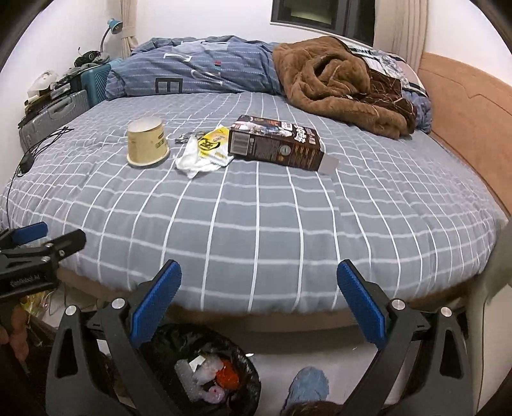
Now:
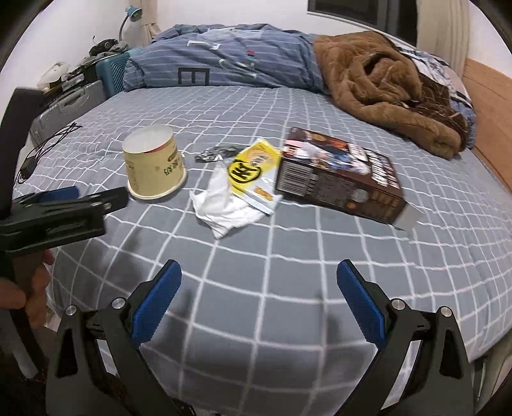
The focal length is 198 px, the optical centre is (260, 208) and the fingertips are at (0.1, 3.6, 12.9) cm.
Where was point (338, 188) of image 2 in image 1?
[269, 146]
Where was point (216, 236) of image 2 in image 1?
[190, 178]
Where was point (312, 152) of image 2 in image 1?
[251, 126]
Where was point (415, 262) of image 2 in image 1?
[338, 193]
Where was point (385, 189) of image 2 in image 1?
[304, 145]
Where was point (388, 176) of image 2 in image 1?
[308, 138]
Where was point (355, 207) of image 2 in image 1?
[283, 159]
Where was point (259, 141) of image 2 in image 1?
[219, 127]
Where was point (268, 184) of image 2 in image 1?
[224, 150]
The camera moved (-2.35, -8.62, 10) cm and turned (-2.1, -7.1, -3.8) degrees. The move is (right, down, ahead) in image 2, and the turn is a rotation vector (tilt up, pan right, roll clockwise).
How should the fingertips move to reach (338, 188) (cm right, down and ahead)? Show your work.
In image 1: (269, 146)
Lens distortion: too large to triangulate
Depth by eye ≈ 19.5 cm
Right of the camera ≈ 8.1 cm
Down from the camera ≈ -2.1 cm
From the fingertips = (right, down, depth) - fingertips = (8.1, -2.1, 19.5) - (0.1, 3.6, 12.9) = (8.0, -5.7, 6.6) cm
If I closed now, would that point be between the fingertips? no
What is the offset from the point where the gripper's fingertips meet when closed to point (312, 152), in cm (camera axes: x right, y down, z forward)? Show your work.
In image 1: (251, 126)
Lens distortion: too large to triangulate
Depth by eye ≈ 20.1 cm
Right of the camera ≈ 5.6 cm
Down from the camera ≈ -6.0 cm
From the fingertips = (right, down, depth) - fingertips = (5.6, -6.0, 20.1) - (0.1, 3.6, 12.9) = (5.5, -9.6, 7.2) cm
If I closed now, would that point be between the fingertips? no
